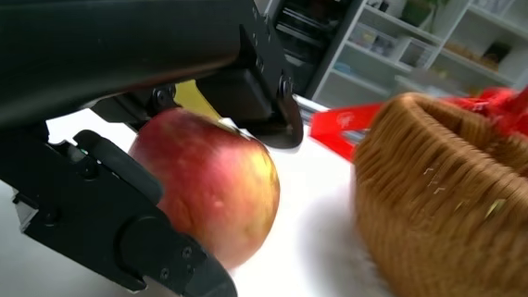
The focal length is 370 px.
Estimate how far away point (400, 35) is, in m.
3.59
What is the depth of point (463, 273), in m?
0.14
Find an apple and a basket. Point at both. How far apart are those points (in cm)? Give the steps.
Apple: pixel (216, 171), depth ≈ 12.8 cm
Basket: pixel (442, 187), depth ≈ 14.0 cm
Difference in the image plane ≈ 8.6 cm
Depth difference = 14.0 - 12.8 = 1.2 cm
Straight-line distance = √(difference in the image plane² + depth difference²) = √(8.6² + 1.2²) = 8.7 cm
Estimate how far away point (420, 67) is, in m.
3.66
